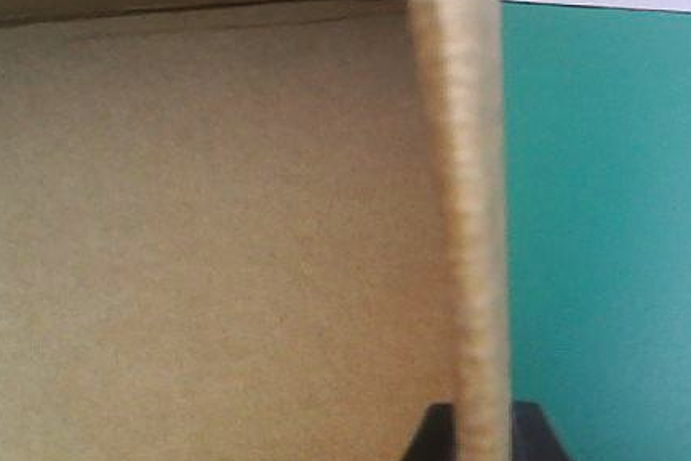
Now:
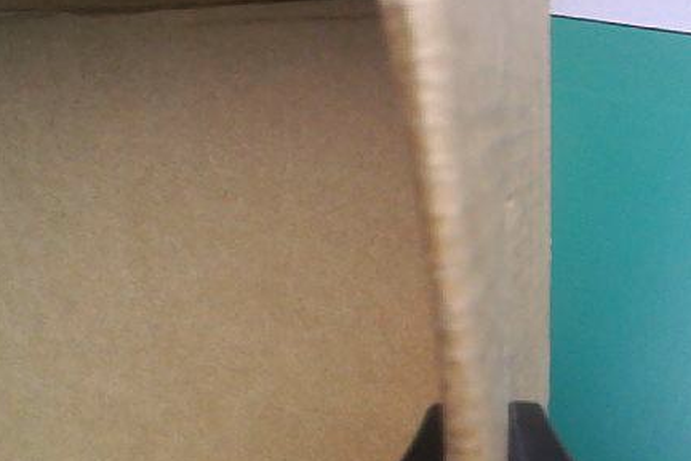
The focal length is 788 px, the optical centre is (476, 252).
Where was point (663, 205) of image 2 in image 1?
[529, 159]
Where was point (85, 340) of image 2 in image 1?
out of view
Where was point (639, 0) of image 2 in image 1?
out of view
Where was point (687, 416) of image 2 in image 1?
[548, 344]
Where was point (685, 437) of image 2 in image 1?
[547, 362]
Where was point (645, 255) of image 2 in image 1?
[513, 205]
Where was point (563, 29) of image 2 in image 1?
hidden
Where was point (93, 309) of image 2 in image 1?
out of view
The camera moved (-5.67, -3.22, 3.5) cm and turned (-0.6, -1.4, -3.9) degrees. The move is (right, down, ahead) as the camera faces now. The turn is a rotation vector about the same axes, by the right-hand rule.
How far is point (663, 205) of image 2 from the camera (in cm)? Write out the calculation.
In image 1: (529, 159)
Lens distortion: small
Without the rotation = (529, 159) rotated by (0.6, 1.4, 3.9) degrees = (555, 155)
Shift in x = 555 − 663 = -108 px
Pixels from centre = 555 − 476 = 79 px
Depth = (focal length × move right − pixels from centre × move ahead) ÷ shift = (788 × (-5.67) − 79 × 3.5) ÷ (-108) = (-4467.96 − 276.5) ÷ (-108) = -4744.46 ÷ (-108) = 43.9 cm
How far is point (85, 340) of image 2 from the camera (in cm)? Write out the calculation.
In image 1: out of view, so can't triangulate
Estimated depth ≈ 22.4 cm
